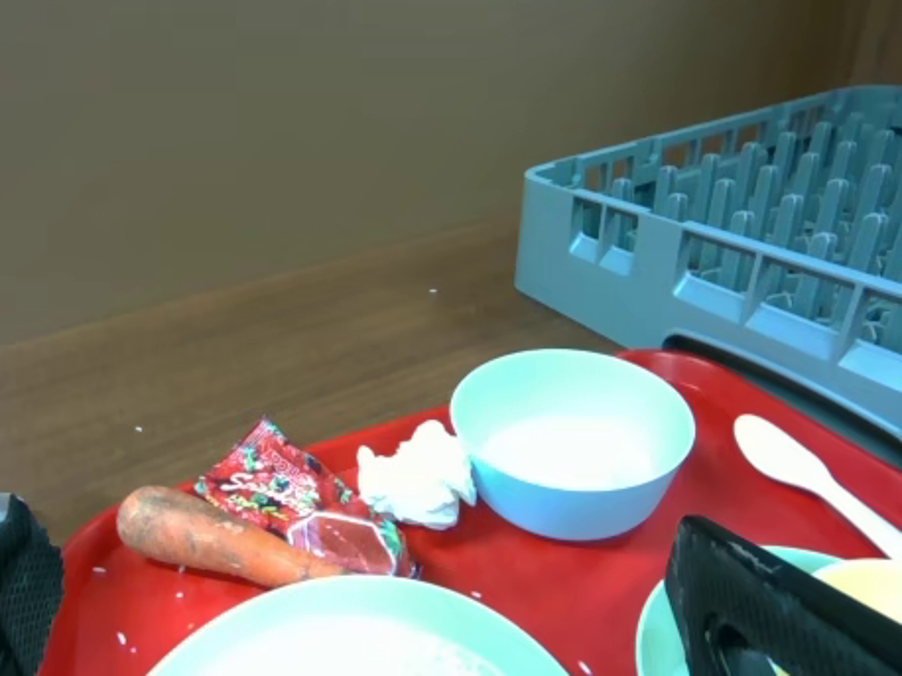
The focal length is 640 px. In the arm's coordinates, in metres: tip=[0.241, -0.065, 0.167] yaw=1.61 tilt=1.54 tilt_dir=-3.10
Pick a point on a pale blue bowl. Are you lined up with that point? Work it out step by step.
Pale blue bowl: pixel (579, 387)
Spot straight below the gripper: below the image
Error right in the image ≈ 0.114 m
Error up in the image ≈ 0.245 m
Image right, in the arm's axes = (cos(yaw), sin(yaw)) = (cos(1.61), sin(1.61)) = (-0.039, 0.999)
Image up, in the arm's axes = (-sin(yaw), cos(yaw)) = (-0.999, -0.039)
Move = error right × image right + error up × image up = 0.114 × (-0.039, 0.999) + 0.245 × (-0.999, -0.039) = (-0.249, 0.104) m
Goal = tip + move = (0.241, -0.065) + (-0.249, 0.104) = (-0.008, 0.039) m
Length of the move = √((-0.249)² + 0.104²) = 0.270 m
Lined up (within 0.02 m)? 0.270 ≥ 0.02, so no
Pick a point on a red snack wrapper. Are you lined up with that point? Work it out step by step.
Red snack wrapper: pixel (268, 485)
Spot straight below the gripper: below the image
Error right in the image ≈ -0.065 m
Error up in the image ≈ 0.195 m
Image right, in the arm's axes = (cos(yaw), sin(yaw)) = (cos(1.61), sin(1.61)) = (-0.039, 0.999)
Image up, in the arm's axes = (-sin(yaw), cos(yaw)) = (-0.999, -0.039)
Move = error right × image right + error up × image up = -0.065 × (-0.039, 0.999) + 0.195 × (-0.999, -0.039) = (-0.192, -0.073) m
Goal = tip + move = (0.241, -0.065) + (-0.192, -0.073) = (0.049, -0.138) m
Length of the move = √((-0.192)² + (-0.073)²) = 0.205 m
Lined up (within 0.02 m)? 0.205 ≥ 0.02, so no
